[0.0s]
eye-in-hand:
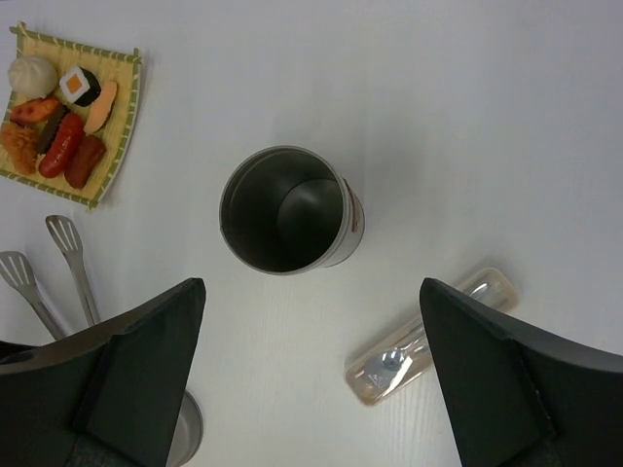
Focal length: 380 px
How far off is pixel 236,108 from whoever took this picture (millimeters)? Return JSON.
{"value_mm": 482}
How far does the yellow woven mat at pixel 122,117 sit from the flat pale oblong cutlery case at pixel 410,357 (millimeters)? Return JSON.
{"value_mm": 478}
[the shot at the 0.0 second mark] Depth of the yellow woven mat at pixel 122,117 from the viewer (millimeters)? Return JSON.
{"value_mm": 512}
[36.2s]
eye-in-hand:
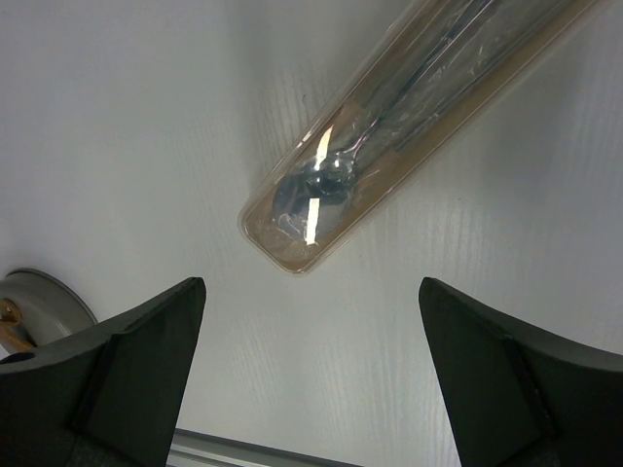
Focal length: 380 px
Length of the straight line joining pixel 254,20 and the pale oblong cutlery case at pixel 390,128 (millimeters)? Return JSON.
{"value_mm": 83}
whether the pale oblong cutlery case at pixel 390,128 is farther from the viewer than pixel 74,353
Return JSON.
{"value": true}
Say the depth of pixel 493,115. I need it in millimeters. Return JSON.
{"value_mm": 168}
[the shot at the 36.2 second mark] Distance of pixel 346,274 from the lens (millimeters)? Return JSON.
{"value_mm": 228}
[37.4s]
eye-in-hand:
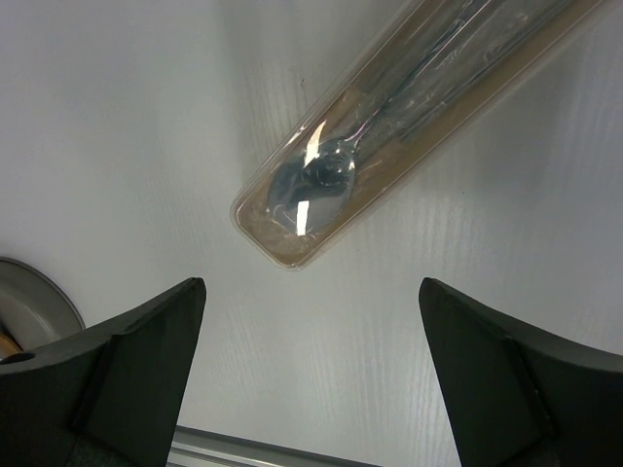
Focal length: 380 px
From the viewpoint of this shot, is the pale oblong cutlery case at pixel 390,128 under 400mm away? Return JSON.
{"value": true}
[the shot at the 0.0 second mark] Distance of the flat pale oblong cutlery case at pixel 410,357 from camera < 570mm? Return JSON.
{"value": true}
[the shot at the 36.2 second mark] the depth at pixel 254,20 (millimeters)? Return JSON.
{"value_mm": 180}
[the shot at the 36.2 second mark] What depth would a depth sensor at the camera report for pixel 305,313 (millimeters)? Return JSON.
{"value_mm": 251}
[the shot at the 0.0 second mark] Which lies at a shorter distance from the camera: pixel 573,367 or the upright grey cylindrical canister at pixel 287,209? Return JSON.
{"value": "pixel 573,367"}
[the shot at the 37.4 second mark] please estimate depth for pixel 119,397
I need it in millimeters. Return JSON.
{"value_mm": 86}
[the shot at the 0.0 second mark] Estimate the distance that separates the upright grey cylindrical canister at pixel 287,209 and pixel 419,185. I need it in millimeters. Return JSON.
{"value_mm": 156}
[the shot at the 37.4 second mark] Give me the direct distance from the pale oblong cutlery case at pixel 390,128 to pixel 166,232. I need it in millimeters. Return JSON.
{"value_mm": 156}
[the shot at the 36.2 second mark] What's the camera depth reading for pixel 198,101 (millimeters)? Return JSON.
{"value_mm": 207}
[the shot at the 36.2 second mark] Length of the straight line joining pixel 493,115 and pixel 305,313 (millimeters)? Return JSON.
{"value_mm": 159}
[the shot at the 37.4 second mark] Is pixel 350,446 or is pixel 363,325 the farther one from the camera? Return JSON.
{"value": "pixel 350,446"}
